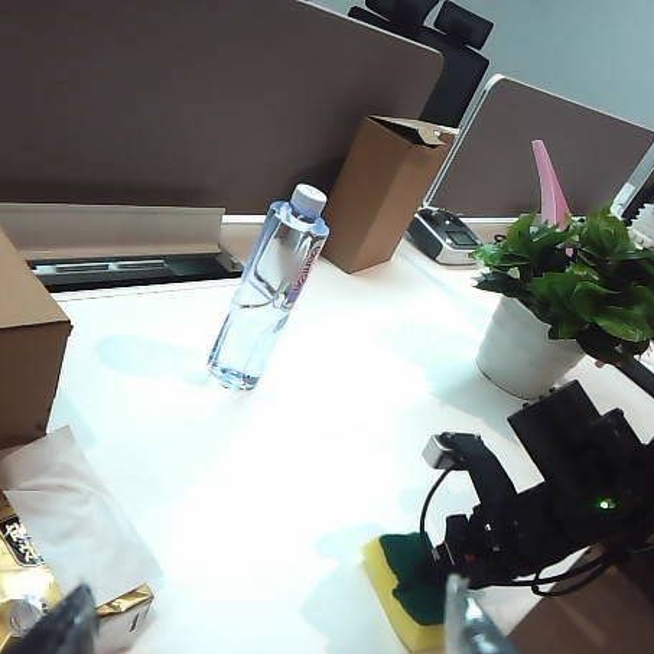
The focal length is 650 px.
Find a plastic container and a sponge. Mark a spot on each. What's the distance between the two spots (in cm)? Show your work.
Plastic container: pixel (295, 231), depth ≈ 61.8 cm
Sponge: pixel (394, 556), depth ≈ 57.0 cm
Offset across the image ≈ 30.5 cm
Depth offset = 61.8 − 57.0 = 4.8 cm
Straight-line distance = √(offset across the image² + depth offset²) = √(30.5² + 4.8²) = 30.9 cm
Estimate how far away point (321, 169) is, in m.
1.095
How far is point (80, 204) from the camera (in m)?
0.820
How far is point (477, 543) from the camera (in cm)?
51.5
